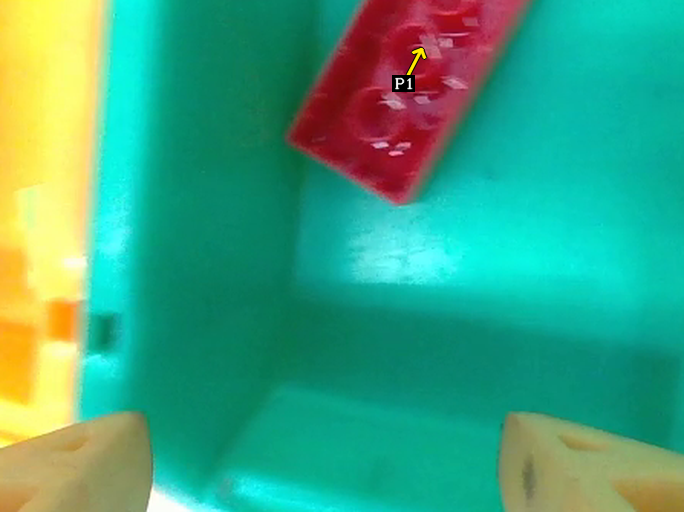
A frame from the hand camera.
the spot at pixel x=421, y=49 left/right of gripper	Right.
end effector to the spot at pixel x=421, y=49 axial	6.9 cm.
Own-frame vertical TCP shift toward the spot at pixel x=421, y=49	Up.
